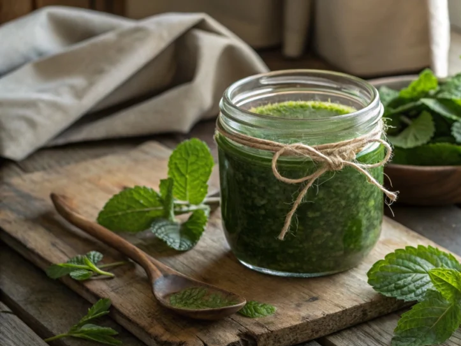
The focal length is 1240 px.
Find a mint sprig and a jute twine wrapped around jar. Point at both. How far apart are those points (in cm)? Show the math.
Mint sprig: pixel (458, 297), depth ≈ 61.0 cm
Jute twine wrapped around jar: pixel (321, 156), depth ≈ 60.1 cm
Offset in the image plane ≈ 9.7 cm
Depth offset = 61.0 - 60.1 = 0.9 cm
Total distance = √(offset in the image plane² + depth offset²) = √(9.7² + 0.9²) = 9.7 cm
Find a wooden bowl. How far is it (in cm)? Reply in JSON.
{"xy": [456, 176], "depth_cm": 70.3}
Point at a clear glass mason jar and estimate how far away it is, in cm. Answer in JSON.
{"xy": [331, 195], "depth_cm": 61.8}
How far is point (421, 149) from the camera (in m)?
0.71
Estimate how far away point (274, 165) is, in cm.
59.8
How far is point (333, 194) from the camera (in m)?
0.62
